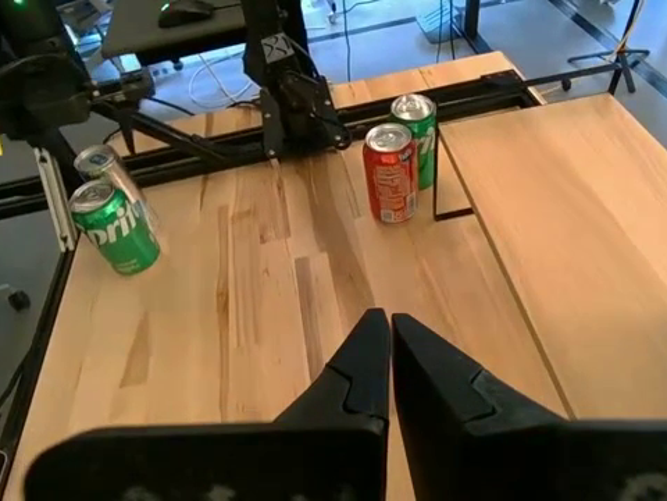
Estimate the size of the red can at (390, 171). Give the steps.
True size ≈ 12.7 cm
Endpoints: (385, 124), (397, 222)
Size in pixels = √((397 − 385)² + (222 − 124)²) = 99 px
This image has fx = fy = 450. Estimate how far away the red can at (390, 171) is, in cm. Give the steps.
Distance from the camera = focal length × true size / size in pixels = 450 × 12.7 / 99 = 57.7 cm
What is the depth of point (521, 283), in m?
0.35
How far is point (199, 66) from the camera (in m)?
2.77
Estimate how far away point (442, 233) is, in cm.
59.2
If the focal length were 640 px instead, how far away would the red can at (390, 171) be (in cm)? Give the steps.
Distance from the camera = focal length × true size / size in pixels = 640 × 12.7 / 99 = 82.1 cm
